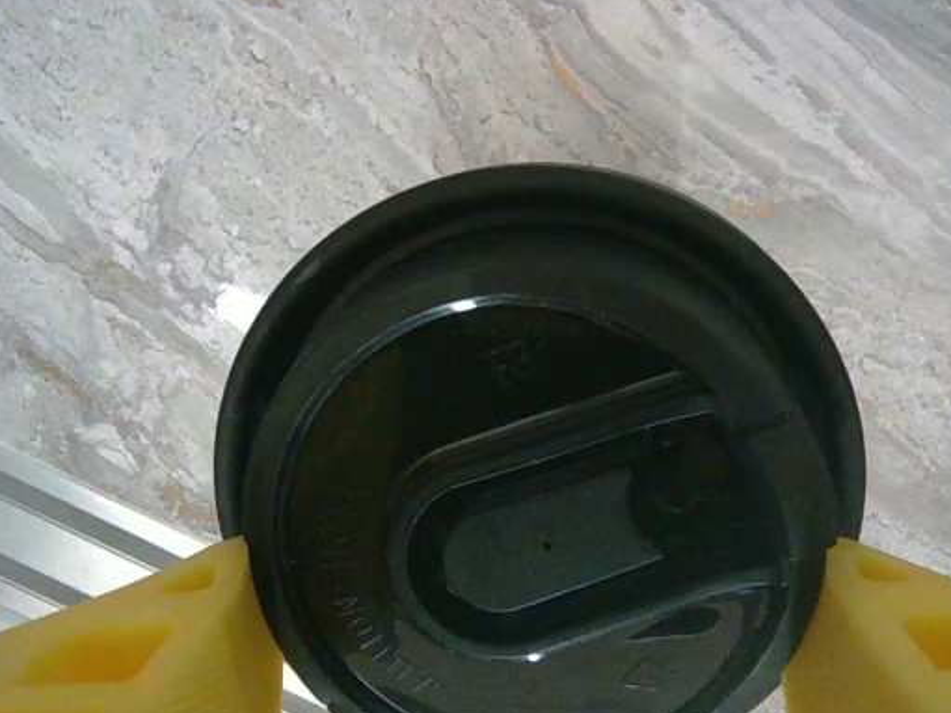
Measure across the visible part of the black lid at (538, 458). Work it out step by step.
Actual size ≈ 8.4 cm
Edge pixels: (216, 458), (862, 458)
Size in pixels = 862 - 216 = 646 px
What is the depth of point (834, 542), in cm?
8.0
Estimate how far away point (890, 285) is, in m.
0.20
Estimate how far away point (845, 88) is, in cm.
19.2
